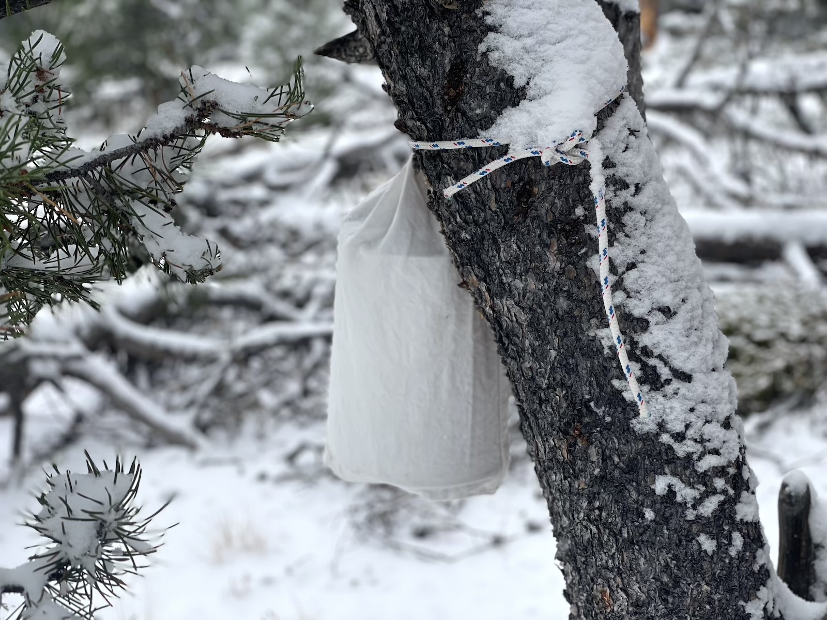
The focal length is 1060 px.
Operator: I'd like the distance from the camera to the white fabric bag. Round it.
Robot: From where the picture was taken, the white fabric bag is about 1.05 meters away.
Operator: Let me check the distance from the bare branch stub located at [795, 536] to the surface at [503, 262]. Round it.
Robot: Straight-line distance, the bare branch stub located at [795, 536] to the surface at [503, 262]: 0.45 meters.
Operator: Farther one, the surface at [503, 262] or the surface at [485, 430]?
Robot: Measured from the camera, the farther of the surface at [503, 262] and the surface at [485, 430] is the surface at [485, 430].
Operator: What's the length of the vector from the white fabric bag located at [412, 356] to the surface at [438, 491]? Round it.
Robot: The vector from the white fabric bag located at [412, 356] to the surface at [438, 491] has a length of 0.15 meters.
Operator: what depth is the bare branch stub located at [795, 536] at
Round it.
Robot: The estimated depth of the bare branch stub located at [795, 536] from the camera is 1.10 meters.
